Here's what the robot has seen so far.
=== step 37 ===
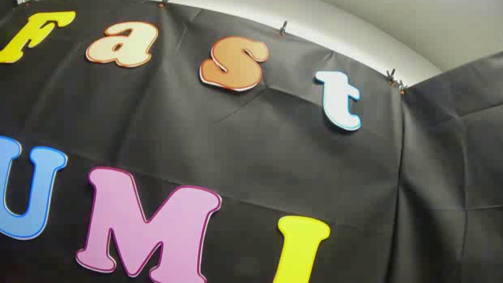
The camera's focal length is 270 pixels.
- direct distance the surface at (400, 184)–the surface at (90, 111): 101 centimetres
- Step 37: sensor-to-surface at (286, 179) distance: 67 centimetres
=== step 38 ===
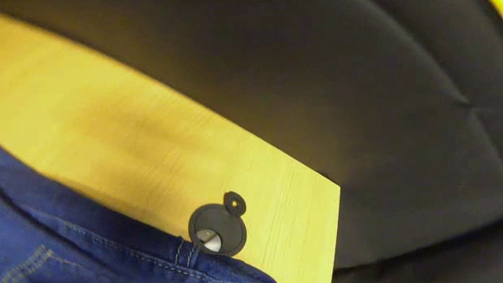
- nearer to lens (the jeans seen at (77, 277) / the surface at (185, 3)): the jeans seen at (77, 277)
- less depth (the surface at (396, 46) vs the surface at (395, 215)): the surface at (396, 46)
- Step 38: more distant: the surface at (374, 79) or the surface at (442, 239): the surface at (442, 239)
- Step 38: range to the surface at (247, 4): 18 centimetres
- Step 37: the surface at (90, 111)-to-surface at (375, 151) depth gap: 21 centimetres
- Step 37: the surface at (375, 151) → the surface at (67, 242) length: 98 centimetres
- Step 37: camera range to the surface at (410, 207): 73 centimetres
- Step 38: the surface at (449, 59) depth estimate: 16 centimetres
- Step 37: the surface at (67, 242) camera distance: 48 centimetres
